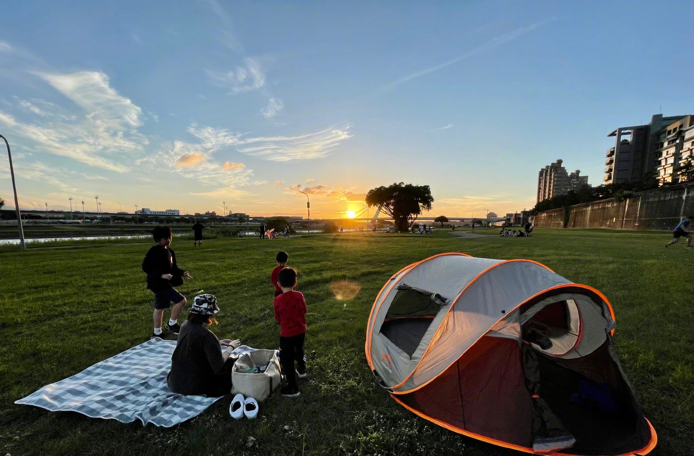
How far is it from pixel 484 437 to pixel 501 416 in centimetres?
30

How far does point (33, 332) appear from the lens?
224 inches

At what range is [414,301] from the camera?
5.58 metres

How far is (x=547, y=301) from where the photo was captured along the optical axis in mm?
3172

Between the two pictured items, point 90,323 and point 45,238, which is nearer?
point 90,323

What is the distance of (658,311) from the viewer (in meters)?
6.43

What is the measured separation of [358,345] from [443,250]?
14136 millimetres

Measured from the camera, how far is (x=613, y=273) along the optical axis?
10211 millimetres

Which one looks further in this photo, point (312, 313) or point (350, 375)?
point (312, 313)

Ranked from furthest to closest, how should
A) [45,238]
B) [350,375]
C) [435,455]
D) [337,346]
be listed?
1. [45,238]
2. [337,346]
3. [350,375]
4. [435,455]

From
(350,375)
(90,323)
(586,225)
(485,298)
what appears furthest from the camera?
(586,225)

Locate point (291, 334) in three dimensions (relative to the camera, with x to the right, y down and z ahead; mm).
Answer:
(-733, 1405, 3719)

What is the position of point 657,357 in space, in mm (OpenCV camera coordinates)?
(5038, 2104, 4555)

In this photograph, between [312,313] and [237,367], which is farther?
[312,313]

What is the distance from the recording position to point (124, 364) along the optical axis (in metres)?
4.43

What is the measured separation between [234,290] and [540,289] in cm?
814

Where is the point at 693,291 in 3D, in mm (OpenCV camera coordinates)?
(9495, 1729, 7691)

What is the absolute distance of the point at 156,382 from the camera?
155 inches

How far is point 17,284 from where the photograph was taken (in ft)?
31.0

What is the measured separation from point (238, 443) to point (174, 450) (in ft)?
2.06

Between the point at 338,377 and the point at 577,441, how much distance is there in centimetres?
275

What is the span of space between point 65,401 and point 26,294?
303 inches

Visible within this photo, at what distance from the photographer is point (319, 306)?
737 centimetres
